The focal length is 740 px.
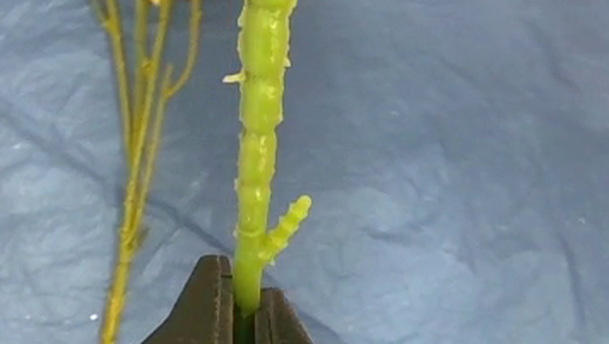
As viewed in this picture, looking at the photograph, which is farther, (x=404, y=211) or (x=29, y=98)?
(x=404, y=211)

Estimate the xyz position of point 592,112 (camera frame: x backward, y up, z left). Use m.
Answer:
(-0.388, 0.030, -0.146)

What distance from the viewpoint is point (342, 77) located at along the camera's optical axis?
36.8cm

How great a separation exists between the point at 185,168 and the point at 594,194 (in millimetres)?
208

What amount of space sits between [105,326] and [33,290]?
0.125ft

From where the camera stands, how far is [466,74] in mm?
379

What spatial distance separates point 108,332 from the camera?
1.132 feet

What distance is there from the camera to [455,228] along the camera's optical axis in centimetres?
37.6

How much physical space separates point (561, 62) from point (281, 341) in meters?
0.323

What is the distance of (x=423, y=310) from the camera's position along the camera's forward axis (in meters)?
0.378

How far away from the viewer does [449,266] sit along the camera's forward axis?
0.377 meters

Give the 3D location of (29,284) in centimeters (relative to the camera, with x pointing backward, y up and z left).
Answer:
(-34.0, -5.4, 13.1)

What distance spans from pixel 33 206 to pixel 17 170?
0.018 meters

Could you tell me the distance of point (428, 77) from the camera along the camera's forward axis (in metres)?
0.375

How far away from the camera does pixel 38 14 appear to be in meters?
0.338

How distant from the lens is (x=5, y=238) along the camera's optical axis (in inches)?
13.26

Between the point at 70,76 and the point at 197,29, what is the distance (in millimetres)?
64

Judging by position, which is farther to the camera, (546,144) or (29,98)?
(546,144)

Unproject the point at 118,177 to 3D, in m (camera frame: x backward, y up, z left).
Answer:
(-0.348, -0.003, 0.089)
